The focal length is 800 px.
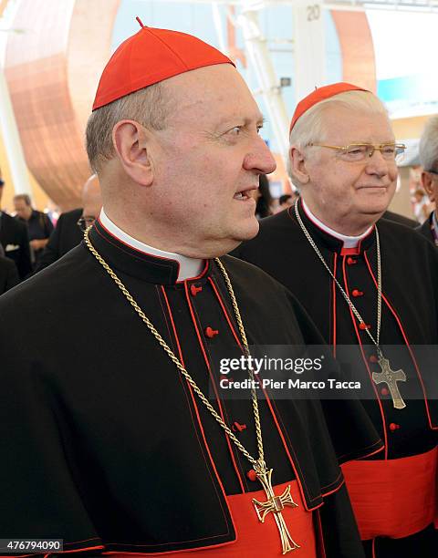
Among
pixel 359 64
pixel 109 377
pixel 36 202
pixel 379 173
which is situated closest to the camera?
pixel 109 377

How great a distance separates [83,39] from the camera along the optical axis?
46.5ft

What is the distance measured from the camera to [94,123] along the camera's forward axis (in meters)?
1.82

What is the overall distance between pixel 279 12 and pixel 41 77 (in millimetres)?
5426

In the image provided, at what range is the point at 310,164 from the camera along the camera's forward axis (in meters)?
2.72

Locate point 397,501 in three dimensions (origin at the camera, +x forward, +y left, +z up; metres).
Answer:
(2.46, -0.55, -0.69)

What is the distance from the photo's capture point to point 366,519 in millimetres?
2445

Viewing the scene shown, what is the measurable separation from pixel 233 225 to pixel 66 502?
25.9 inches

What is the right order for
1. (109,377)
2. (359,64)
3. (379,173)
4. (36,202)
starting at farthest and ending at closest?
(36,202) → (359,64) → (379,173) → (109,377)

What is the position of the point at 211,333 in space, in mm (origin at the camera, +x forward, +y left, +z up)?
(1807, 18, -123)

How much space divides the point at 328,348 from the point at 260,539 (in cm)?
66

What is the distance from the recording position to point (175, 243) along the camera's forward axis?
1.78m

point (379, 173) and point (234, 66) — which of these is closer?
point (234, 66)

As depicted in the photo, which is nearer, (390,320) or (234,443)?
(234,443)

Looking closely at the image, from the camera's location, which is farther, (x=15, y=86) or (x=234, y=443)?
(x=15, y=86)

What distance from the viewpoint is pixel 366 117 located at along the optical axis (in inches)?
104

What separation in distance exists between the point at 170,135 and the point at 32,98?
14.4 metres

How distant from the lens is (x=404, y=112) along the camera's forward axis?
12.6 metres

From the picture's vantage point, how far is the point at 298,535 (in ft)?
5.75

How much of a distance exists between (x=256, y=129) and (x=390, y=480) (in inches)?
49.2

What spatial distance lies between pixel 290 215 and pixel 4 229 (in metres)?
4.60

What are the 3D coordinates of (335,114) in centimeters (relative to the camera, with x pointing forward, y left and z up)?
(268, -39, 55)

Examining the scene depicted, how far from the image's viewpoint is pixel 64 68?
14.4m
